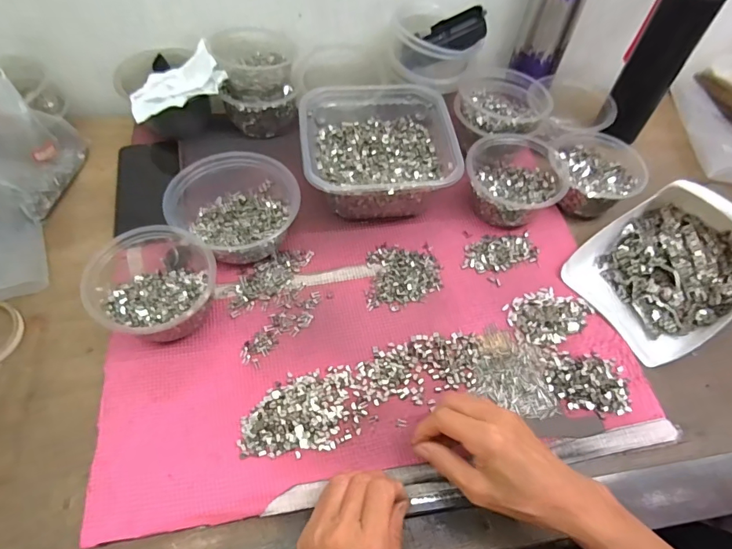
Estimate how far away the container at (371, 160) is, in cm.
53.0
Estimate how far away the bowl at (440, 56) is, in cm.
55.9
